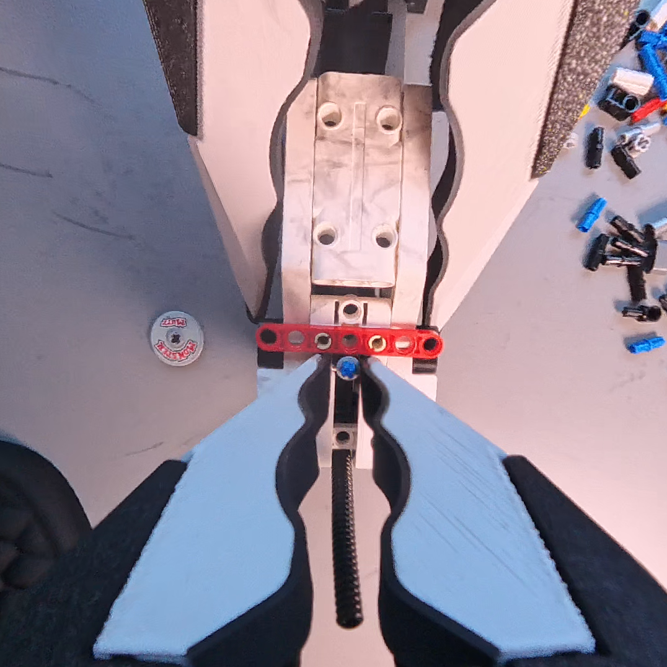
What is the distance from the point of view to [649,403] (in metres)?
0.230

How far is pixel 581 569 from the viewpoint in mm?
68

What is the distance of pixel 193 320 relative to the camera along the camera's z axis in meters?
0.227

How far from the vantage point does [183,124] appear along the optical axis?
0.439 feet

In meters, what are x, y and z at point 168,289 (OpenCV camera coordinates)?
(-0.072, -0.016, 0.229)

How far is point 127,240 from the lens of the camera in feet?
0.752

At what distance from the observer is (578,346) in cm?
23.0

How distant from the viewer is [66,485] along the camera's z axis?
221 mm

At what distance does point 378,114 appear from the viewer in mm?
147

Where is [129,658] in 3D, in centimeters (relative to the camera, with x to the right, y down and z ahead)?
(-2.6, 4.1, 5.8)

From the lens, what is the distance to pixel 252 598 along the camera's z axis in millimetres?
65
